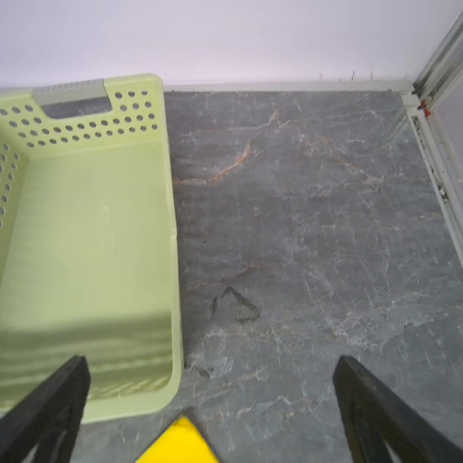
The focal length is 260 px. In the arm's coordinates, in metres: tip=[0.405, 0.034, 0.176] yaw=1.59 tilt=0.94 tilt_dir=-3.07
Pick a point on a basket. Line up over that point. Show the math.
Basket: at (43, 272)
Going straight down, the gripper lands at: (220, 366)
Gap right in the image ~ -0.188 m
Gap up in the image ~ 0.086 m
Image right, in the arm's axes = (cos(yaw), sin(yaw)) = (cos(1.59), sin(1.59)) = (-0.019, 1.000)
Image up, in the arm's axes = (-sin(yaw), cos(yaw)) = (-1.000, -0.019)
Move = gap right * image right + gap up * image up = -0.188 * (-0.019, 1.000) + 0.086 * (-1.000, -0.019) = (-0.082, -0.190) m
Goal = tip + move = (0.405, 0.034) + (-0.082, -0.190) = (0.323, -0.156) m
Distance to move = sqrt((-0.082)**2 + (-0.190)**2) = 0.207 m
Already lined up (within 0.02 m)? 0.207 >= 0.02, so no
